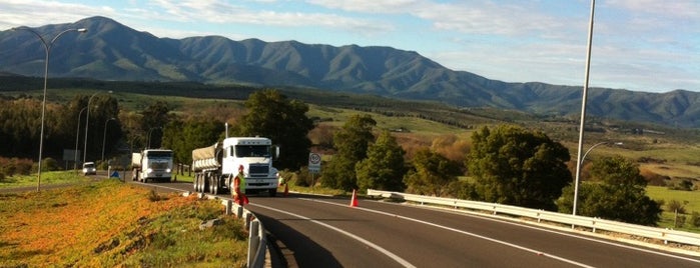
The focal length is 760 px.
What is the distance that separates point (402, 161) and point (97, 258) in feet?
196

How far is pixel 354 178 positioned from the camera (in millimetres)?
78312

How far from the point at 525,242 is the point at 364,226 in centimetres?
528

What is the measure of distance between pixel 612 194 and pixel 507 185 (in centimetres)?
930

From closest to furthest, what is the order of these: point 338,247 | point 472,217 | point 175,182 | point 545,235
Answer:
point 338,247 → point 545,235 → point 472,217 → point 175,182

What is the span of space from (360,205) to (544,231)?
1217cm

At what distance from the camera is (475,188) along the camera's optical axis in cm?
7262

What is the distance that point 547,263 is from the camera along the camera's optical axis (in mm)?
15539

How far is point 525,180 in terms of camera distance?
225 ft

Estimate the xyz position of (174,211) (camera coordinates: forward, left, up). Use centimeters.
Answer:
(2653, 615, -273)

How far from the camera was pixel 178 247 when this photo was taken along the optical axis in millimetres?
16547

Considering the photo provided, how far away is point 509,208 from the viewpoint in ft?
103

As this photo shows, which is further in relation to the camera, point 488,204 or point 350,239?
point 488,204

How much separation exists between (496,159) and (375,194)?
26.6 metres

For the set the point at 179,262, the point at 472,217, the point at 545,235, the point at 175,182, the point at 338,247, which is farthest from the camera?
the point at 175,182

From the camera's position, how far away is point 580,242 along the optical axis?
21094 mm

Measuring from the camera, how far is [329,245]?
18.0 meters

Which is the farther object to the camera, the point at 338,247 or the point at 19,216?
the point at 19,216

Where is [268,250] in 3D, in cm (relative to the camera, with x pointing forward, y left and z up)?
(1609, 173, -248)

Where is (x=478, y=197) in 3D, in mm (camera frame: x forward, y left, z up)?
(71562, -12140, -6022)

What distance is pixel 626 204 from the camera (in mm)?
66812

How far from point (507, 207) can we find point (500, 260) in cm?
1603

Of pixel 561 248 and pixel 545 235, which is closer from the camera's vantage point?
pixel 561 248
